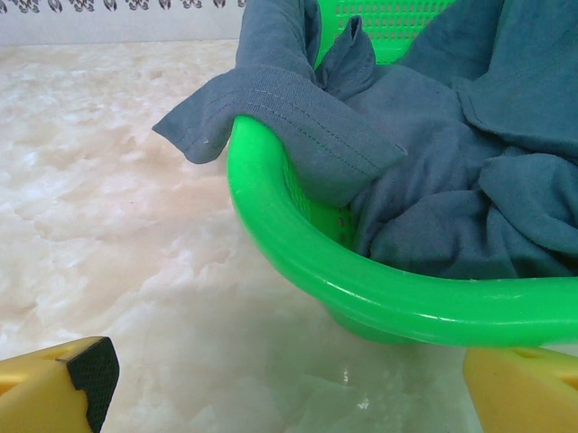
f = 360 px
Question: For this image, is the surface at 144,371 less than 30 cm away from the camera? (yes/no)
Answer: Yes.

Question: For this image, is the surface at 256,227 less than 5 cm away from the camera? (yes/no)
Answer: No.

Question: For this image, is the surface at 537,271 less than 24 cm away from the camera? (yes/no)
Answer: Yes.

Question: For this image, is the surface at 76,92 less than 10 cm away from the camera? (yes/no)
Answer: No.

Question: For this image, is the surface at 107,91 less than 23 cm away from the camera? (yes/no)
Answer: No.

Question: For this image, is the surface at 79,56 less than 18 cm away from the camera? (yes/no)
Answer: No.

